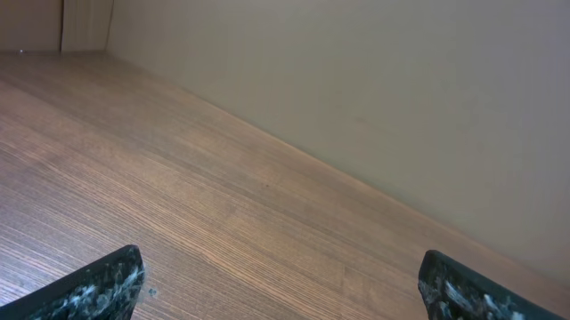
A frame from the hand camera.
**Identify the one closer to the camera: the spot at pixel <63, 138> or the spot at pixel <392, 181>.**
When the spot at pixel <63, 138> and the spot at pixel <392, 181> are compared by distance to the camera, the closer is the spot at pixel <63, 138>.

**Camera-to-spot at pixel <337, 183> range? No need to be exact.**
The spot at pixel <337, 183> is at a depth of 576 mm.

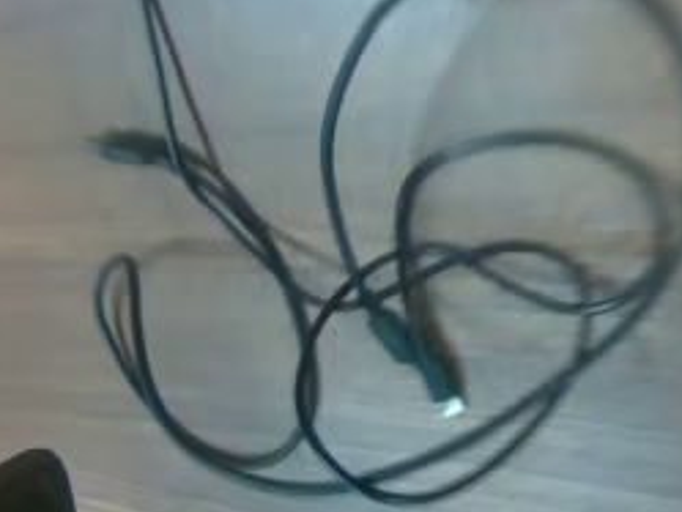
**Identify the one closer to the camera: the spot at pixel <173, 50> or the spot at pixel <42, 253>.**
When the spot at pixel <173, 50> and the spot at pixel <42, 253> are compared by distance to the camera, the closer is the spot at pixel <173, 50>.

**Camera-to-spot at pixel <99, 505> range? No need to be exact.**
The spot at pixel <99, 505> is at a depth of 497 mm.

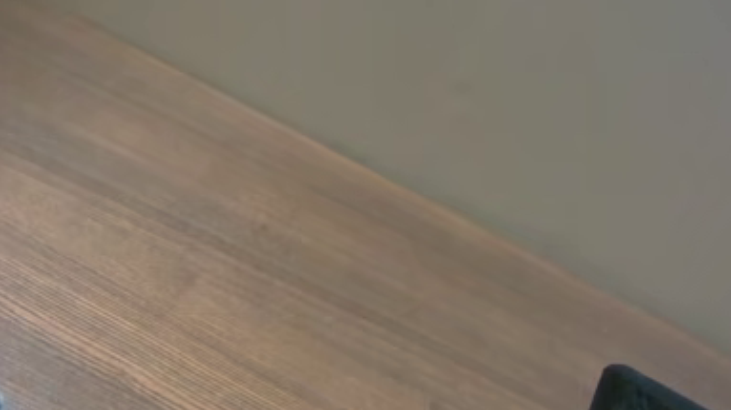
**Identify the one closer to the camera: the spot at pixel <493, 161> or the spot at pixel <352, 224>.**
When the spot at pixel <493, 161> and the spot at pixel <352, 224> are compared by distance to the camera, the closer is the spot at pixel <352, 224>.

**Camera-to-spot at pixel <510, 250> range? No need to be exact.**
The spot at pixel <510, 250> is at a depth of 635 mm.

